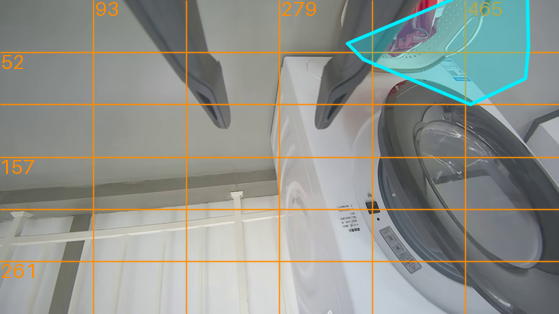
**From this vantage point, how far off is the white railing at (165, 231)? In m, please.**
Around 1.22 meters.

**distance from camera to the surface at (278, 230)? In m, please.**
Its depth is about 1.27 meters.

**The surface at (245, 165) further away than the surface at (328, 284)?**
Yes.

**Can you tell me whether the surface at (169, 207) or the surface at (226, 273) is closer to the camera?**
Should be the surface at (226, 273).

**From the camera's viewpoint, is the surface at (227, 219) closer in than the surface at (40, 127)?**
No.

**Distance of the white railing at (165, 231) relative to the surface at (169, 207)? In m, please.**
My estimate is 0.16 meters.

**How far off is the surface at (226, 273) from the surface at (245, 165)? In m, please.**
~0.59 meters

